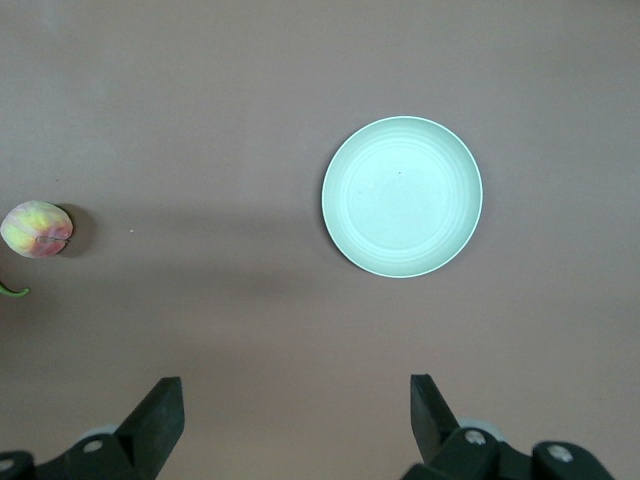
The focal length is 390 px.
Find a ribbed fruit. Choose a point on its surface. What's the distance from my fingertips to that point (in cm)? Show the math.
Where the fingertips would meet: at (296, 382), depth ≈ 16.4 cm
Ribbed fruit: at (38, 229), depth ≈ 50.7 cm
Forward = object depth − fingertip depth = 50.7 − 16.4 = 34.3 cm
Right of the fingertips ≈ -36.5 cm
Down from the fingertips ≈ -7.6 cm
Total distance = √(forward² + right² + down²) = √(34.3² + (-36.5)² + (-7.6)²) = 50.7 cm
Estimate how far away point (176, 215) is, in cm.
56.5
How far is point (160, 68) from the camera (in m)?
0.54
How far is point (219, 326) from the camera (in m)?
0.59
